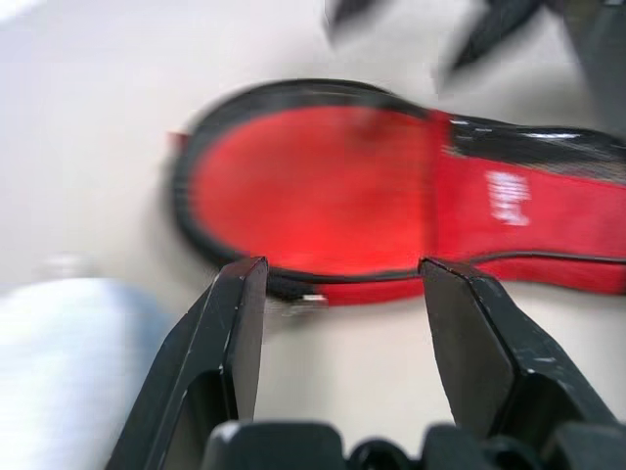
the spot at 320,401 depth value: 14.3 cm
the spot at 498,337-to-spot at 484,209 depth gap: 13.5 cm
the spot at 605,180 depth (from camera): 21.0 cm
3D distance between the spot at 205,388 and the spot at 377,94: 25.8 cm
